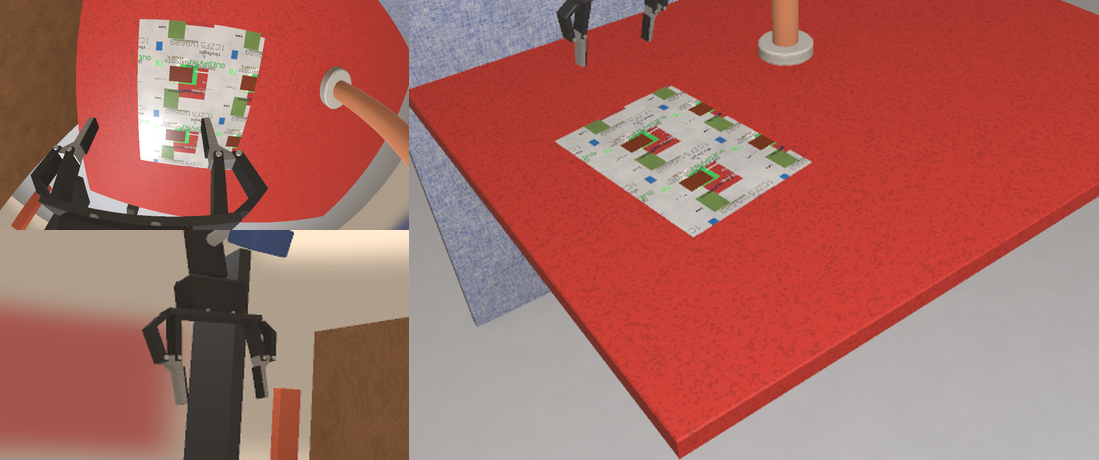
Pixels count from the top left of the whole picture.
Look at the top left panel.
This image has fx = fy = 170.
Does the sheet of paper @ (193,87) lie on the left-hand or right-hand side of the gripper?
Right
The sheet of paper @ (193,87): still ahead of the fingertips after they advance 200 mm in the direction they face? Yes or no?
No
